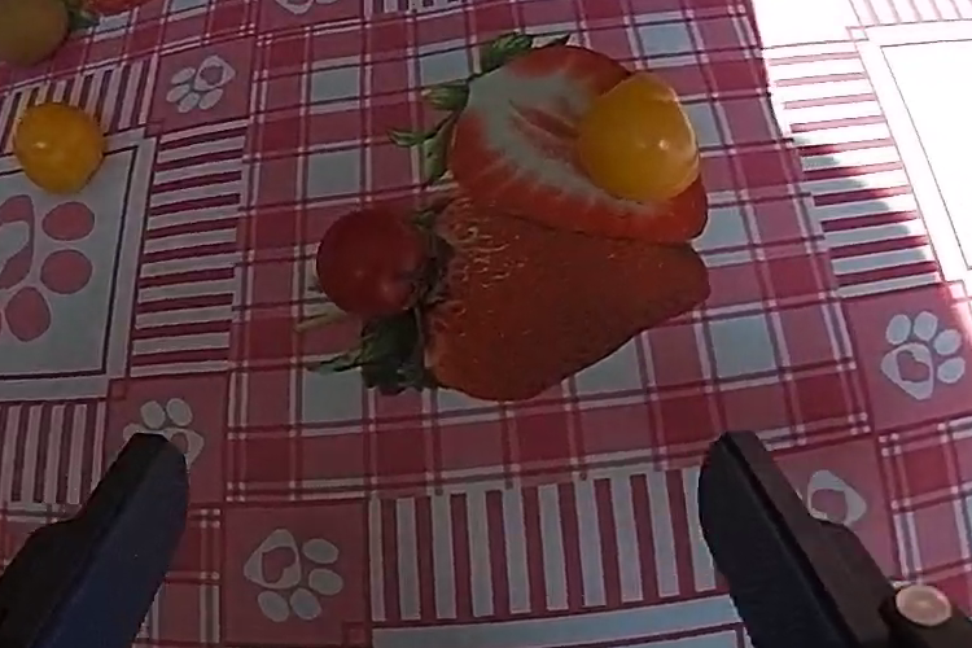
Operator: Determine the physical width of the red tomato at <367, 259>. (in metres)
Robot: 0.023 metres
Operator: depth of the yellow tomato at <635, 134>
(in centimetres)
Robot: 14.7 centimetres
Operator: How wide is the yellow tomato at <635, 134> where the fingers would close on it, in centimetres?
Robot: 2.3 centimetres
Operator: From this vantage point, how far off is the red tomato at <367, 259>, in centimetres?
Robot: 14.8 centimetres
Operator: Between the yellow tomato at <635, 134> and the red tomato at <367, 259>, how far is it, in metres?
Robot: 0.056 metres
